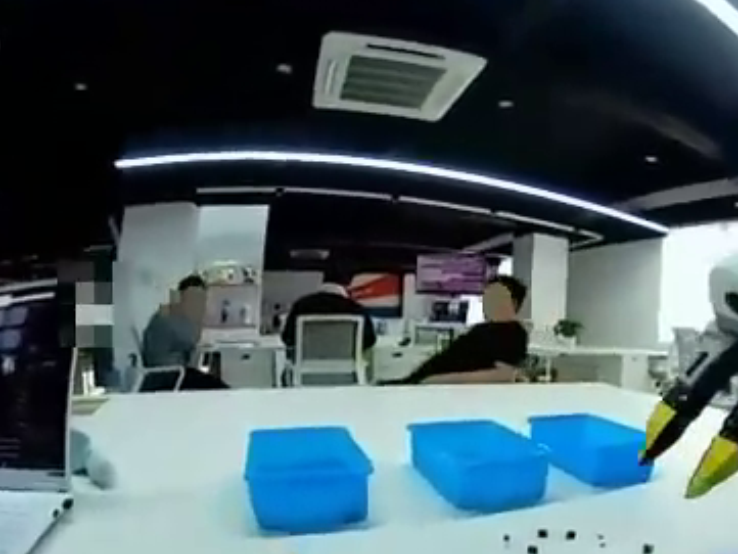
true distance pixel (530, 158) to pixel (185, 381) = 3.30 m.
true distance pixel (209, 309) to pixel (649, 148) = 4.12 m.
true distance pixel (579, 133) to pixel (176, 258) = 4.36 m.
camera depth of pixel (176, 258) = 4.83 m.
